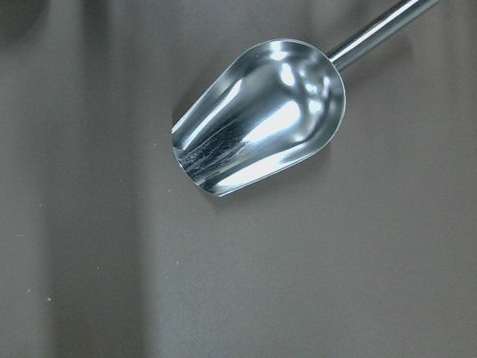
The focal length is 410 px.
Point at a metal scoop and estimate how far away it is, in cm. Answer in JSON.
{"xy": [272, 110], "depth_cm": 34.1}
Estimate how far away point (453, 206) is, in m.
0.358
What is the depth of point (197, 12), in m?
0.364
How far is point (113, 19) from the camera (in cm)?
36.5
